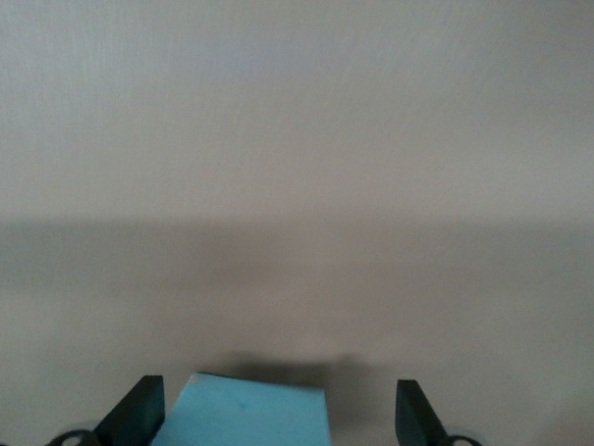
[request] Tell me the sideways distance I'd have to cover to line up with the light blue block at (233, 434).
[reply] About 1.4 centimeters to the left, I think.
